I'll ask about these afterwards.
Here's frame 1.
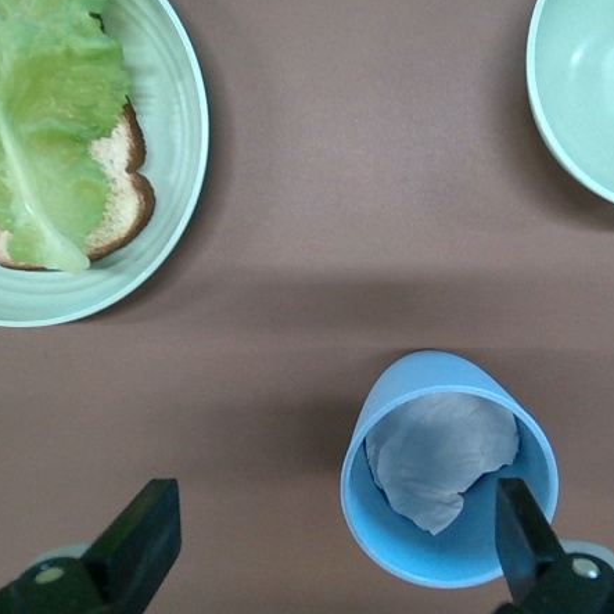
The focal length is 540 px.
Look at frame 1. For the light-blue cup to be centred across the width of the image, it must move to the left.
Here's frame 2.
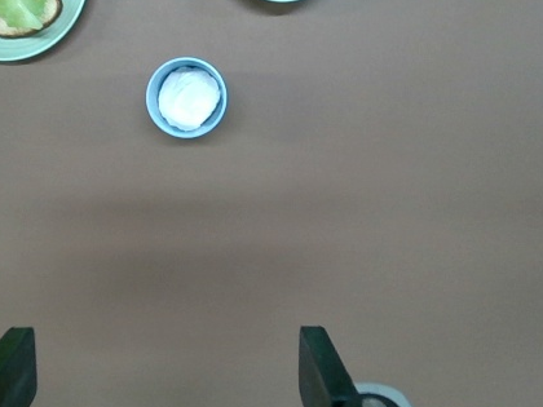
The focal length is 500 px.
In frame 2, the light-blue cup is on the left.
